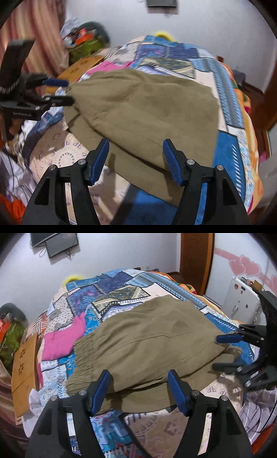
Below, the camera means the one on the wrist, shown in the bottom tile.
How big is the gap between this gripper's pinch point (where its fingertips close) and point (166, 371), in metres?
0.038

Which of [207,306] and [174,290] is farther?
[174,290]

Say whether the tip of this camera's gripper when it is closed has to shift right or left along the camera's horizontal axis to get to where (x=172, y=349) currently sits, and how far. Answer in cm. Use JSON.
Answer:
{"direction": "right", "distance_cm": 5.3}

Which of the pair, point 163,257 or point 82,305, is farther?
point 163,257

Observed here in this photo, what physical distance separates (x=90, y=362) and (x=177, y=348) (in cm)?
14.6

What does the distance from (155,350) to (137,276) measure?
54.2cm

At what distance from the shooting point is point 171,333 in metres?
0.189

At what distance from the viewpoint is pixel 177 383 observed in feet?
0.284

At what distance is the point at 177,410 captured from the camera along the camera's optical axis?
116 millimetres

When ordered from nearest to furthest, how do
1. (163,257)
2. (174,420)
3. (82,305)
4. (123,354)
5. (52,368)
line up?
1. (174,420)
2. (123,354)
3. (52,368)
4. (82,305)
5. (163,257)

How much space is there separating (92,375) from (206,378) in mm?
176

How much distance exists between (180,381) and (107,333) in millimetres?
160

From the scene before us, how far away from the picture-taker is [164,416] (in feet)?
0.379

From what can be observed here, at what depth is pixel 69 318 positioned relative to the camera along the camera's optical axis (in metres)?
0.460

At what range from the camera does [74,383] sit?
5.18 inches

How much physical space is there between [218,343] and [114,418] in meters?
0.235

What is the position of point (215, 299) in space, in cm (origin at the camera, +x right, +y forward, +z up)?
(100.8, 103.5, 59.9)

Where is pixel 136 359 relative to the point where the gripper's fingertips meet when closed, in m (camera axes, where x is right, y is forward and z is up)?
(-0.004, 0.015, 0.015)

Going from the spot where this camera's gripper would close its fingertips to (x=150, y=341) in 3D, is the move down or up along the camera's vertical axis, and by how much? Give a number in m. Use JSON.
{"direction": "up", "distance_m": 0.040}

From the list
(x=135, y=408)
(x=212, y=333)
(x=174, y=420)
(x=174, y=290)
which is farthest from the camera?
(x=174, y=290)

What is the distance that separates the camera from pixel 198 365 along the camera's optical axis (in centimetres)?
14.6

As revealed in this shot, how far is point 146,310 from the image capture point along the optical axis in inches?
10.79

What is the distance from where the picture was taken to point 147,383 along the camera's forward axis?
132mm

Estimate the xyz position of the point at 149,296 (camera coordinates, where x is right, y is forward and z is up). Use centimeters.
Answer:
(4.3, 41.7, 20.4)

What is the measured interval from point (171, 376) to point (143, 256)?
1.894m

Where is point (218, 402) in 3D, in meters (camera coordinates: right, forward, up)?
(0.063, 0.057, -0.046)

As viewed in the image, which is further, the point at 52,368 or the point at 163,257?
the point at 163,257
